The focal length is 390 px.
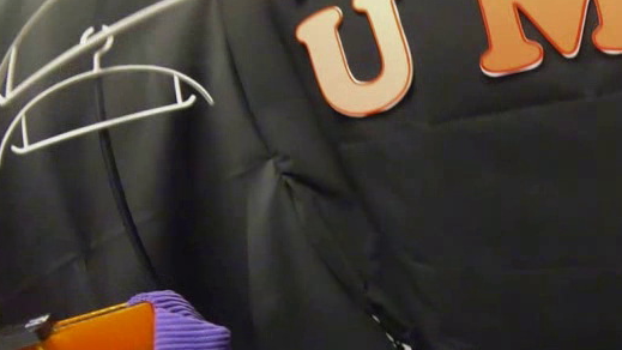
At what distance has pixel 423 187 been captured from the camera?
813mm

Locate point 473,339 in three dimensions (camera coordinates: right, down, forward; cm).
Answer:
(39.3, 49.4, 84.7)

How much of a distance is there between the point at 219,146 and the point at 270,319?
20.72 inches

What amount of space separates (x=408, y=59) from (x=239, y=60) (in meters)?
0.584

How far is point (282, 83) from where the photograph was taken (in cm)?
106.5

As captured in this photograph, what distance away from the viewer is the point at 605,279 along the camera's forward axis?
1.845 feet

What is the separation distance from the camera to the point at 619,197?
51.4 cm

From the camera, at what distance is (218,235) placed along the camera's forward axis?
97.2 cm

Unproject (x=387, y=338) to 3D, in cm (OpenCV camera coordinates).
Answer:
(19.6, 55.2, 103.8)

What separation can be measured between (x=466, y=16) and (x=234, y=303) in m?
0.933

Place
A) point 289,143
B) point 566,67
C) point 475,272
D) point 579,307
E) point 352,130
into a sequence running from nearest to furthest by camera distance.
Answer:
point 566,67 < point 579,307 < point 475,272 < point 352,130 < point 289,143

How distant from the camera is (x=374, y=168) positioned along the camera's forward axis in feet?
2.971

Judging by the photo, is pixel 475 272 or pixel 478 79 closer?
pixel 478 79

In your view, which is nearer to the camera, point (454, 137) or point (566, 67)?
point (566, 67)

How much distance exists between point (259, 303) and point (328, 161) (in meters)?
0.464

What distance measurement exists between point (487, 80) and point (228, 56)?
0.801 metres

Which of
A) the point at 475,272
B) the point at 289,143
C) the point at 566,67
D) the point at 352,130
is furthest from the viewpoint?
the point at 289,143

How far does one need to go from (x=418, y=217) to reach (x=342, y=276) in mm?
333

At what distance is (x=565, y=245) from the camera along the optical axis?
0.610m

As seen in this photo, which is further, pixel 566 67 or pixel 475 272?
pixel 475 272

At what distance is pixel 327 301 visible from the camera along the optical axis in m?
1.004

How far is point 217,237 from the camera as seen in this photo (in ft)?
3.184

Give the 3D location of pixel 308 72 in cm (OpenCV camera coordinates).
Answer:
(-2.2, -30.5, 100.0)
